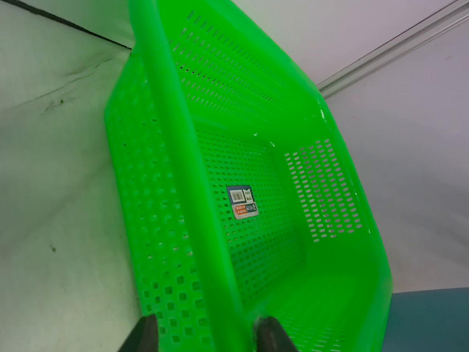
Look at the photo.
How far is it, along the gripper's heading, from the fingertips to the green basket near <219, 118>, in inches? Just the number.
9.5

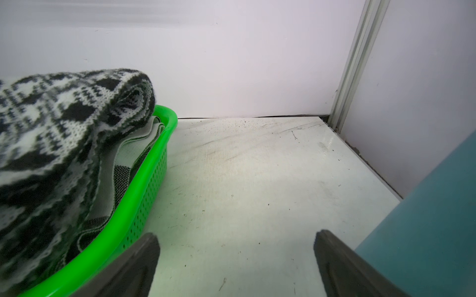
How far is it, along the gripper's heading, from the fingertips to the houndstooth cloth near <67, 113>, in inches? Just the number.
2.7

